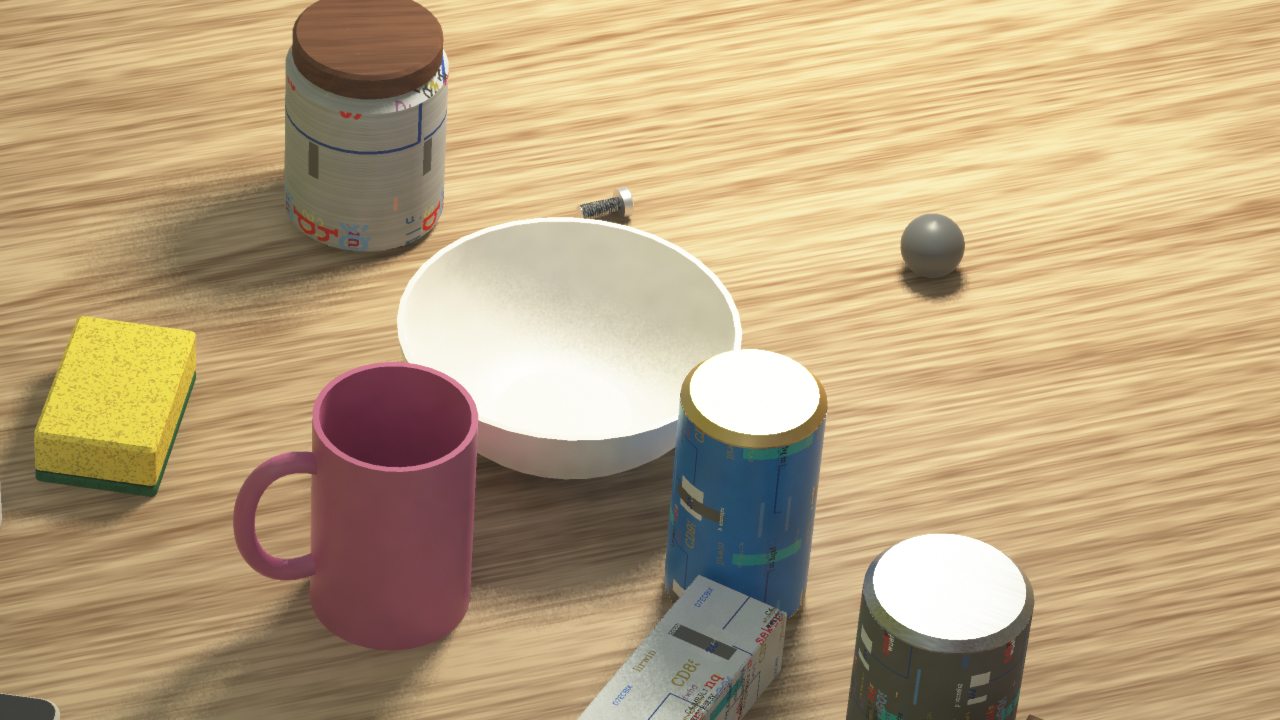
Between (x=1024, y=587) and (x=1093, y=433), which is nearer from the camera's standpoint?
(x=1024, y=587)

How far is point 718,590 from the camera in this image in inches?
78.20

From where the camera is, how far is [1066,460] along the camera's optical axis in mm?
2125

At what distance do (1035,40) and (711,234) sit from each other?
25.4 centimetres

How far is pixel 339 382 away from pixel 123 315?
230 millimetres

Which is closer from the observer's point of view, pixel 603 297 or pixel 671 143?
pixel 603 297

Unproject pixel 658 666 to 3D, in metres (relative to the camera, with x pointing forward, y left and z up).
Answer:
(1.947, -0.008, -0.136)

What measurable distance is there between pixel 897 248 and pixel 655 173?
134 millimetres

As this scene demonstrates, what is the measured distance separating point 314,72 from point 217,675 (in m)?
0.330

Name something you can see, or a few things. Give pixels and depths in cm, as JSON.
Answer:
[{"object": "bolt", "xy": [609, 205], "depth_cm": 223.8}, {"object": "sponge", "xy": [115, 406], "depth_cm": 206.8}]

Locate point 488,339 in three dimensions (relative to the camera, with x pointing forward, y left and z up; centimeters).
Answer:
(214.5, 7.4, 1.0)

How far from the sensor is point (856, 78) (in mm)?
2349

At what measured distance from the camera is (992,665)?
1.878 meters

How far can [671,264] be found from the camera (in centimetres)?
213.9

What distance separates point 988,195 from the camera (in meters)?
2.279

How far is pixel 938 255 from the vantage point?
7.228ft

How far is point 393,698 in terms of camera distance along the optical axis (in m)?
1.975

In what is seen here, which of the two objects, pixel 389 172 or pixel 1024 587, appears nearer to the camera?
pixel 1024 587
